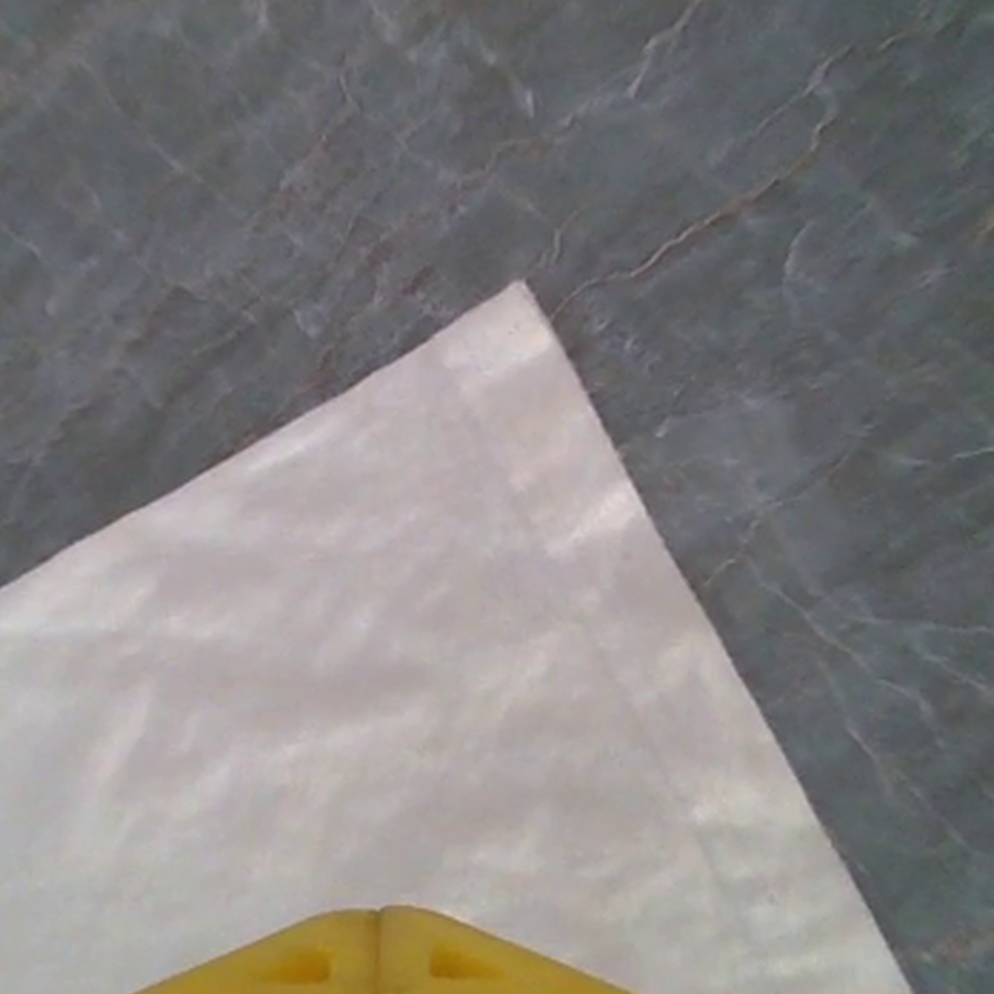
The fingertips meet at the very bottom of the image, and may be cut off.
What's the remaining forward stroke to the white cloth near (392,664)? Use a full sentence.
For the fingertips to be even with the white cloth, the arm must advance 4.4in.
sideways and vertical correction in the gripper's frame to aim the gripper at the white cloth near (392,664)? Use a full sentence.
To center the white cloth near (392,664) on the tool axis, the gripper moves 0.1in right and 1.6in down.
